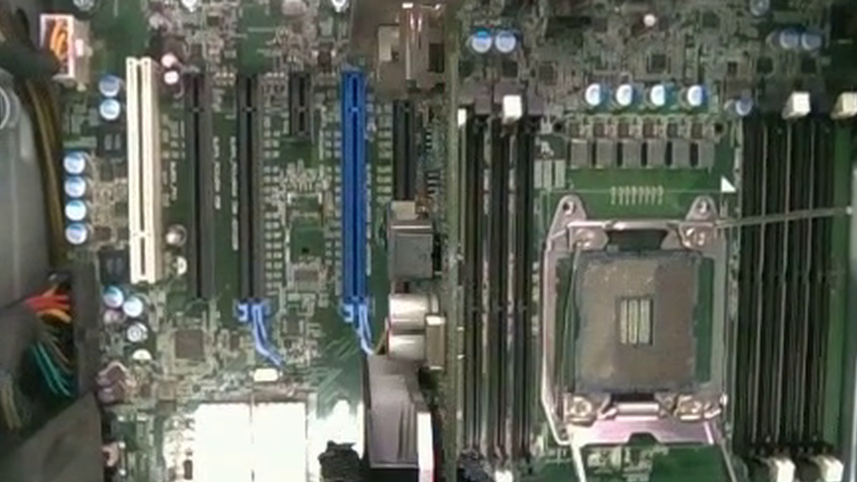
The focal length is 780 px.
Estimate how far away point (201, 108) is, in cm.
30.6
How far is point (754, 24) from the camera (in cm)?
31.4
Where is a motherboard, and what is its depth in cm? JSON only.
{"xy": [568, 201], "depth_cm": 31.5}
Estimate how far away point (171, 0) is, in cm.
30.5
